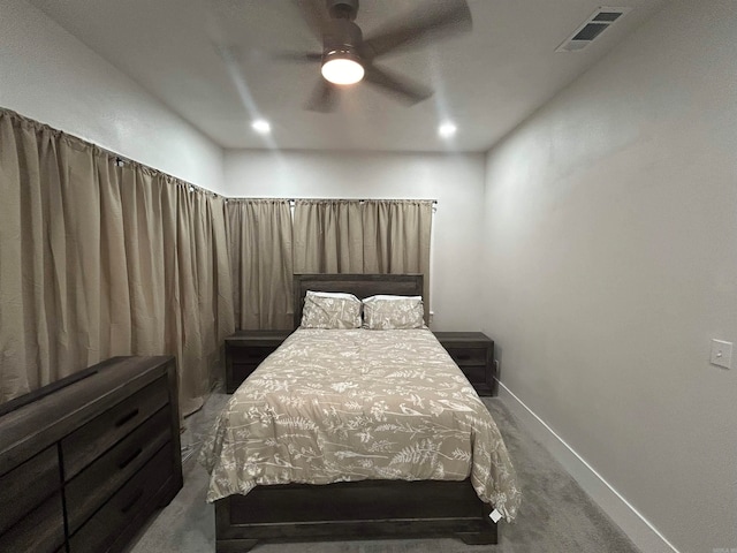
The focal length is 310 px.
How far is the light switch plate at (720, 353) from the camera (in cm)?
123.5
